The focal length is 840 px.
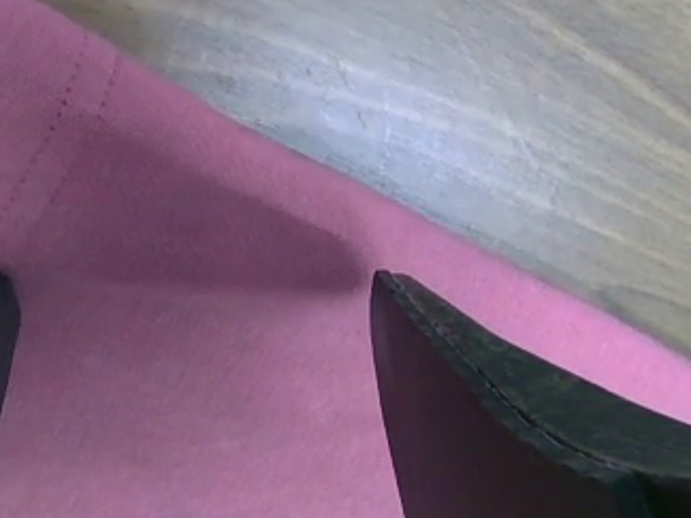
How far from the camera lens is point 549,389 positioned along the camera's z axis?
96 millimetres

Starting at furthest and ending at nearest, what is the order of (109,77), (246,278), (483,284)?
(483,284) > (246,278) > (109,77)

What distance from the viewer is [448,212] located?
0.179m

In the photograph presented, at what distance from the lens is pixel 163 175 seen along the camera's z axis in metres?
0.147

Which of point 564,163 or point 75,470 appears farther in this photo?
point 564,163

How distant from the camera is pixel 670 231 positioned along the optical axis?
0.667 feet

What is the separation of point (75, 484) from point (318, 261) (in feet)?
0.217

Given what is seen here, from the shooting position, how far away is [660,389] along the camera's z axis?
0.695ft

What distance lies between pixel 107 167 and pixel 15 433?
0.183ft

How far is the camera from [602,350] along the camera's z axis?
202 millimetres

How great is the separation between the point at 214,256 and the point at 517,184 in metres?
0.068

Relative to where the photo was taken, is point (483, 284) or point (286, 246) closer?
point (286, 246)

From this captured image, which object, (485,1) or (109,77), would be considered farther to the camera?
(485,1)

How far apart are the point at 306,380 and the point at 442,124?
5.9 centimetres

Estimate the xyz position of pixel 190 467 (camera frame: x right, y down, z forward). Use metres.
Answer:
(-0.032, 0.043, 0.173)

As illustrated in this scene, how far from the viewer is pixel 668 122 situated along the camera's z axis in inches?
7.61

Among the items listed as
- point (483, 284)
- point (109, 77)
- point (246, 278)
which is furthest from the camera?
point (483, 284)

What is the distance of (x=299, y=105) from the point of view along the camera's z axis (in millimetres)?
158

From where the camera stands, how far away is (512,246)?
0.188 metres

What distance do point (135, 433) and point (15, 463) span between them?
24mm

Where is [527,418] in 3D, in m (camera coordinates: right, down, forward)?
(0.018, 0.016, 0.087)

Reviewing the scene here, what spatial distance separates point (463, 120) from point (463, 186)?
14mm

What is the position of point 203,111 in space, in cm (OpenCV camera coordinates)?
(-2.6, -2.7, 14.8)
